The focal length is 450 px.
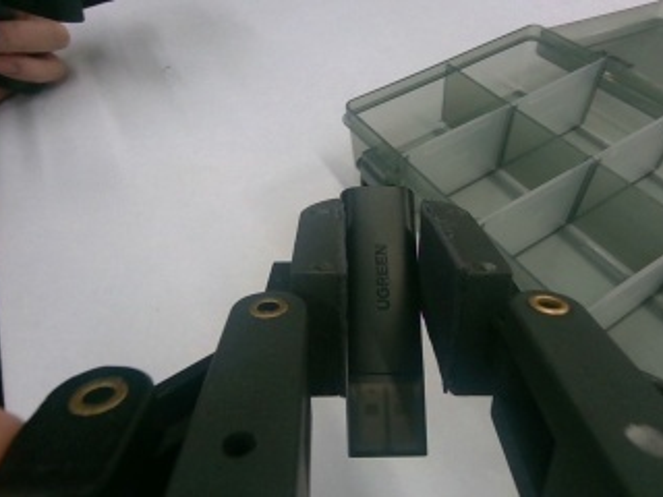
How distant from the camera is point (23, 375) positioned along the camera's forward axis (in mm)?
197

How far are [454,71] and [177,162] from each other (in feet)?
0.55

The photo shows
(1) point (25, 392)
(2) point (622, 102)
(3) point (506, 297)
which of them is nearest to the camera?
(3) point (506, 297)

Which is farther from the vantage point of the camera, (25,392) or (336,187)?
(336,187)

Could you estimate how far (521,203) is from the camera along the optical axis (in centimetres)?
17.2

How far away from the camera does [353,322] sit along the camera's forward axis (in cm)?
9.4

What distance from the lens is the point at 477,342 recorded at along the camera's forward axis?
78mm

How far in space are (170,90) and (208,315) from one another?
19.5 centimetres

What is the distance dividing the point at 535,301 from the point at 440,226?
0.03 m

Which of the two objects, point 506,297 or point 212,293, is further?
point 212,293

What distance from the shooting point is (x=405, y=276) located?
0.10 m

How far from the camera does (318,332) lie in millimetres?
79

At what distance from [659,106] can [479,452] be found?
18.3 centimetres

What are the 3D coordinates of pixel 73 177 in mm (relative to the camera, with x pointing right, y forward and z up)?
(-155, 276, 43)

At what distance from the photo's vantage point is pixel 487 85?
0.837 ft

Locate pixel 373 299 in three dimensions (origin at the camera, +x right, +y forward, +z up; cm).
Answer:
(0.9, 9.6, -1.1)

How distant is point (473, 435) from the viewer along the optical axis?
16.0 cm

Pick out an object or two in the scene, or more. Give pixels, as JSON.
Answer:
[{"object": "clear cap", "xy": [386, 417]}]
